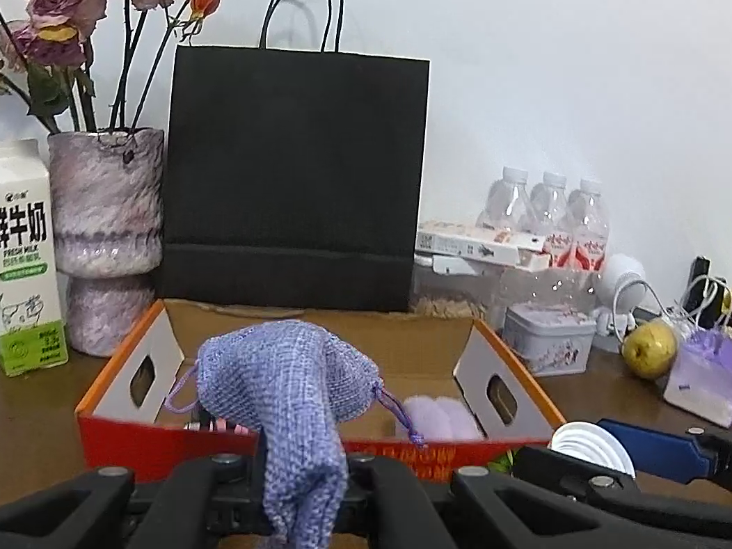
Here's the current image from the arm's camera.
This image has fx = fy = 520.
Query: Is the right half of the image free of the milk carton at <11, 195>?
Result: Yes.
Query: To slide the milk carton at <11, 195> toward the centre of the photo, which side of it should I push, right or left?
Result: Left.
